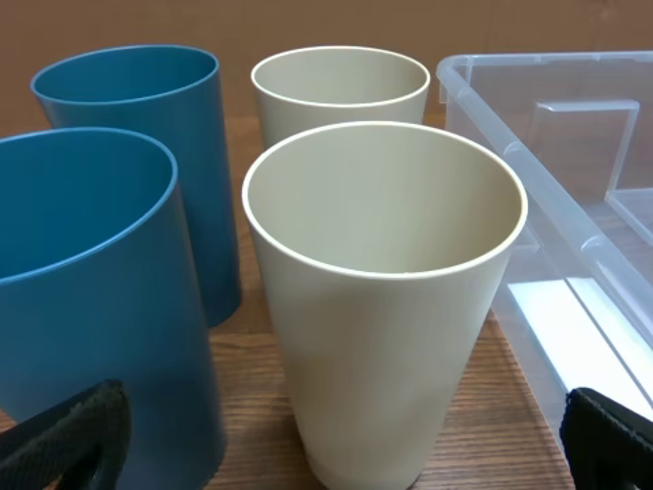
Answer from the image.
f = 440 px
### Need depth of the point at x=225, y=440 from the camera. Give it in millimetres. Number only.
243

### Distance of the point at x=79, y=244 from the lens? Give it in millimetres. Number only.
201

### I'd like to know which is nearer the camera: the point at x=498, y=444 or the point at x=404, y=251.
point at x=404, y=251

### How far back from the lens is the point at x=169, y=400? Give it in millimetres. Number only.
177

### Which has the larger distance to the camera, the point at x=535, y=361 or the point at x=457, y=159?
point at x=535, y=361

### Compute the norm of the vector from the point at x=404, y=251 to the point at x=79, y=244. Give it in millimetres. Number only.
145

